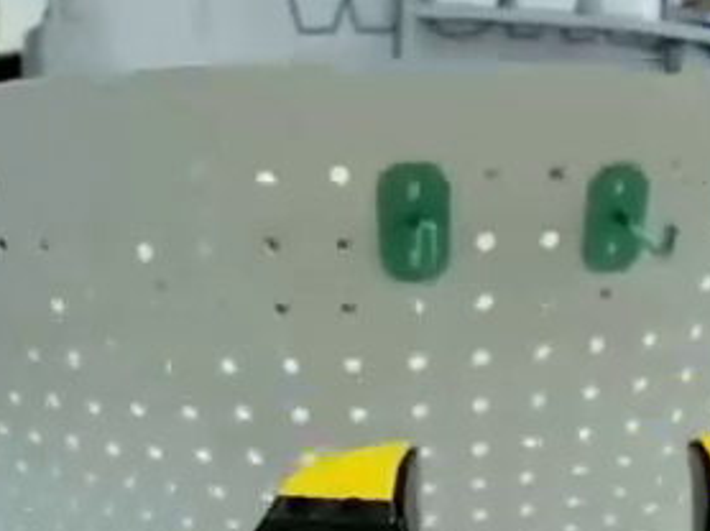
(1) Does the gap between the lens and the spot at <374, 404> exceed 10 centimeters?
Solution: Yes.
